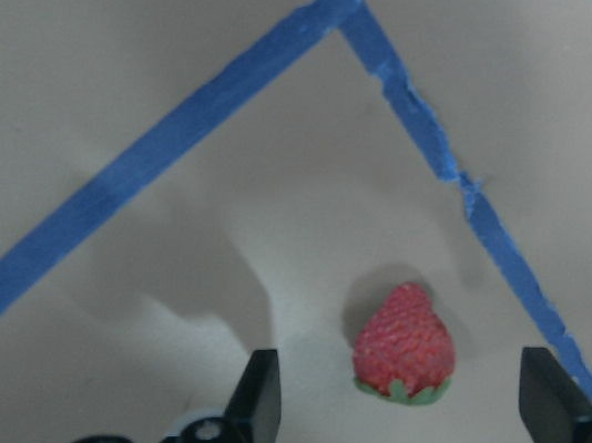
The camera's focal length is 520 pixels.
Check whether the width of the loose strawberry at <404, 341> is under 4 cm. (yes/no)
Yes.
